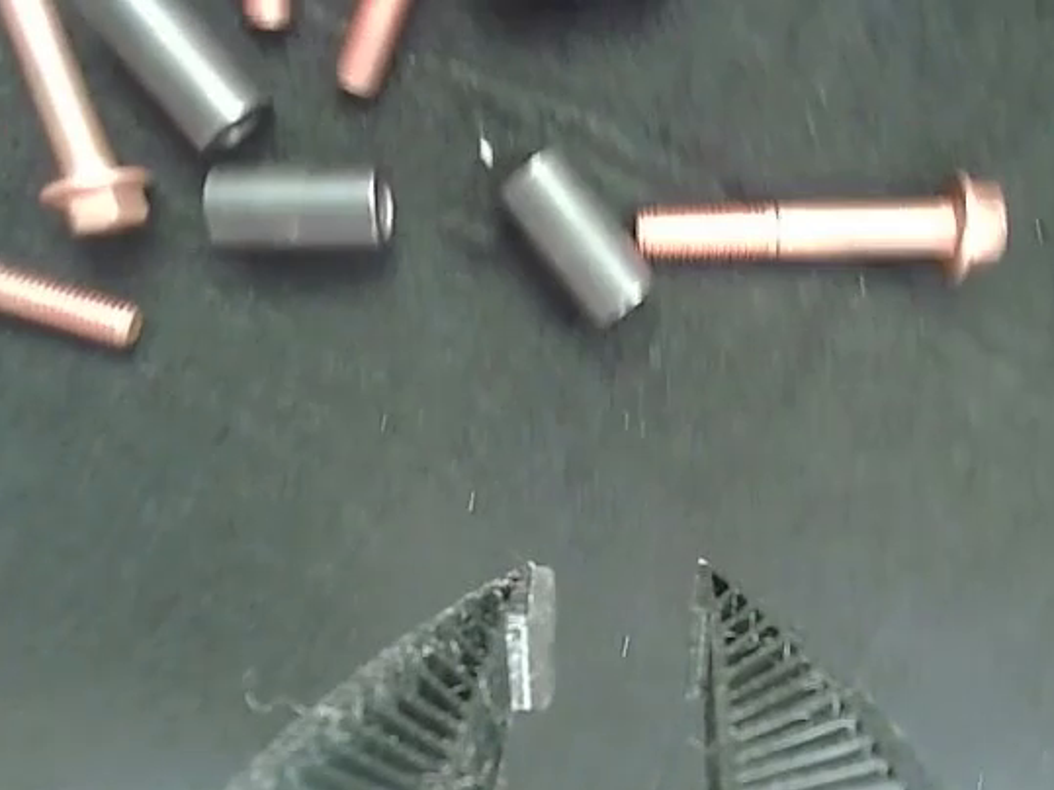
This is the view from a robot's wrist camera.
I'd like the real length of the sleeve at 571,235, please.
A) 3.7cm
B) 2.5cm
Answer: A)
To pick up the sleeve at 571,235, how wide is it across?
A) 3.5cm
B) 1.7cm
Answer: B)
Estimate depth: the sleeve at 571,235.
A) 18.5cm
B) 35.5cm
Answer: A)
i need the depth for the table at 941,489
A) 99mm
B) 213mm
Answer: B)
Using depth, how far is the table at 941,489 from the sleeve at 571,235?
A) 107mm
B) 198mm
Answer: A)
